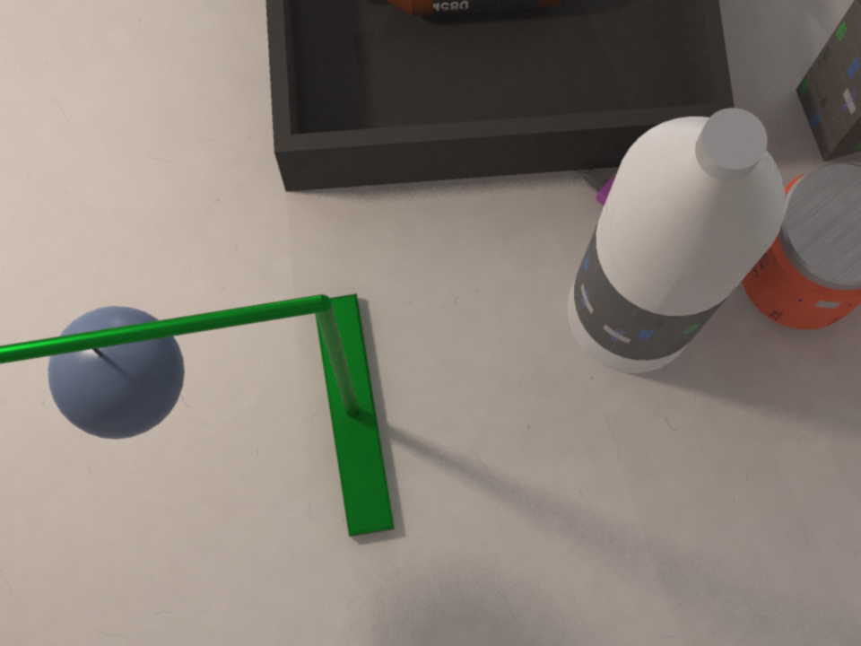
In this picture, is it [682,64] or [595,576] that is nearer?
[595,576]

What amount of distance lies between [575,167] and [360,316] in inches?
7.17

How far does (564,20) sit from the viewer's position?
963 mm

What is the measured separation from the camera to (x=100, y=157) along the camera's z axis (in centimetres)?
94.0

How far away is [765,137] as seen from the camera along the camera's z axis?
0.613m

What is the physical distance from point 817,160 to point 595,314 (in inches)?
9.17

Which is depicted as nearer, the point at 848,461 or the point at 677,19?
the point at 848,461

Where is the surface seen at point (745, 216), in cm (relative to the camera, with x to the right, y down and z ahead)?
(15.4, -5.2, 65.2)

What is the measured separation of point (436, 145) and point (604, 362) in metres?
0.183

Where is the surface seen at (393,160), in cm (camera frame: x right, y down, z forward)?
(-2.5, -10.8, 89.1)

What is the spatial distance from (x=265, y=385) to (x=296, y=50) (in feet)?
0.799

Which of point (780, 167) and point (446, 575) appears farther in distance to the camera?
point (780, 167)

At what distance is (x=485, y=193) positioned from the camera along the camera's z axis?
3.067 feet

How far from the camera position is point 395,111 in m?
0.945

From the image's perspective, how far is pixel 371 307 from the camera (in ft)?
3.000

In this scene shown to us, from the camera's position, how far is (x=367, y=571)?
87.1 cm

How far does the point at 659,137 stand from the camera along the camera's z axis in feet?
2.218
